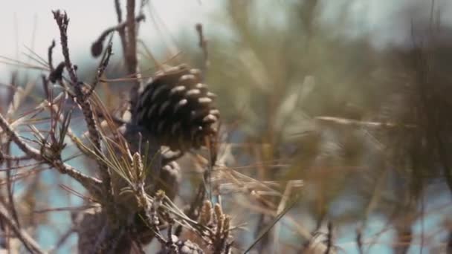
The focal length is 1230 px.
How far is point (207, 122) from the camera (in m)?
1.02
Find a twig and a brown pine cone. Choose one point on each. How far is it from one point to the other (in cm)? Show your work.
Twig: at (85, 112), depth ≈ 84.0 cm
Brown pine cone: at (178, 109), depth ≈ 101.4 cm
Difference in the image plane ≈ 5.7 cm
Depth difference = 101.4 - 84.0 = 17.4 cm
Distance = sqrt(difference in the image plane^2 + depth difference^2) = sqrt(5.7^2 + 17.4^2) = 18.3 cm
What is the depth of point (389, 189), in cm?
109.5
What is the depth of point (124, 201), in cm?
92.0
